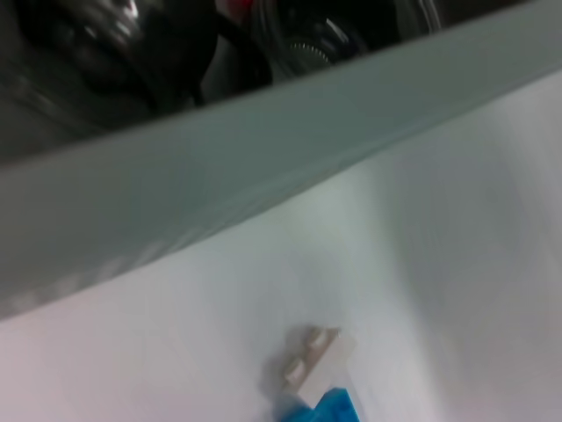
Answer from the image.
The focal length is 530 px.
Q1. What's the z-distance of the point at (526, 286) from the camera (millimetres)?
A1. 269

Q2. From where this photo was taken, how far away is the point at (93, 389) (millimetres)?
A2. 186

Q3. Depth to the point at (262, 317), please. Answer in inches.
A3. 8.4

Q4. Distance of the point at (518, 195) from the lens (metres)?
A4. 0.282

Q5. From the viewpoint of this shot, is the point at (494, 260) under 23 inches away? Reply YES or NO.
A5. YES.

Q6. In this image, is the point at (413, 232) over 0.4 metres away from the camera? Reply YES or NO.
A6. NO.

